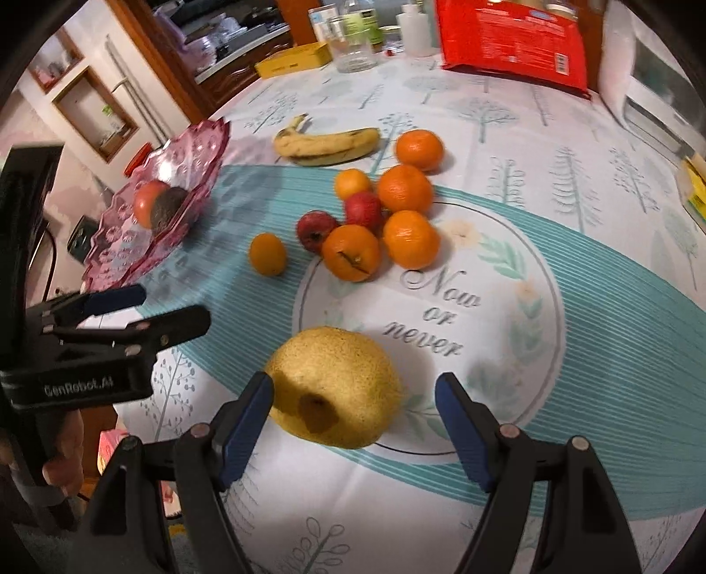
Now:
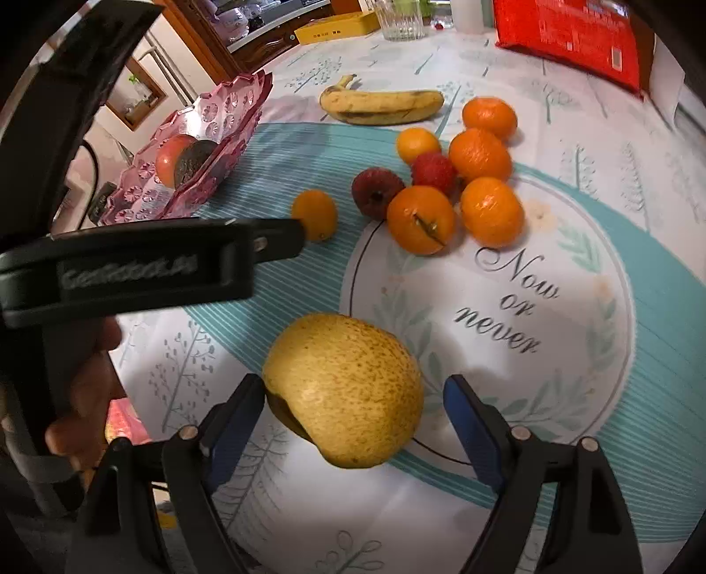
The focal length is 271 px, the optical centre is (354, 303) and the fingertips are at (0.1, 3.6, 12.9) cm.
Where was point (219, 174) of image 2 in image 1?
[190, 219]
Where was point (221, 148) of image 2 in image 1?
[191, 197]
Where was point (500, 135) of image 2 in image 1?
[426, 165]
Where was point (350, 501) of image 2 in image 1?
[312, 491]
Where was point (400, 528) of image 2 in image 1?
[358, 512]
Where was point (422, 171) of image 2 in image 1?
[351, 211]
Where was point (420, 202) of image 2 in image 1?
[346, 239]
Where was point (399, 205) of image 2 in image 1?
[331, 244]
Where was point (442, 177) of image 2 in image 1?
[367, 214]
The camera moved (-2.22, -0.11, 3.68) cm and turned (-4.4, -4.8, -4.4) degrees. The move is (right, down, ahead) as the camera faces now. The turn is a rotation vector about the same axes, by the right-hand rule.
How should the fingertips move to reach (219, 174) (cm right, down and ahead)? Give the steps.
In image 1: (190, 219)
Lens distortion: too large to triangulate
Depth ~ 18.7 cm
Right of the camera ~ -11.3 cm
Down from the camera ~ -10.8 cm
Offset = (right, down, depth) - fingertips = (-11.3, -10.8, 18.7) - (0.1, 3.6, 12.9) = (-11.4, -14.4, 5.8) cm
Between the fingers? no
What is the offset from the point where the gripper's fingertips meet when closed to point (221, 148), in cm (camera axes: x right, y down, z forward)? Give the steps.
In image 1: (191, 197)
Lens distortion: too large to triangulate
Depth ~ 15.3 cm
Right of the camera ~ -9.5 cm
Down from the camera ~ -11.1 cm
Offset = (right, down, depth) - fingertips = (-9.5, -11.1, 15.3) - (0.1, 3.6, 12.9) = (-9.6, -14.7, 2.4) cm
Between the fingers? no
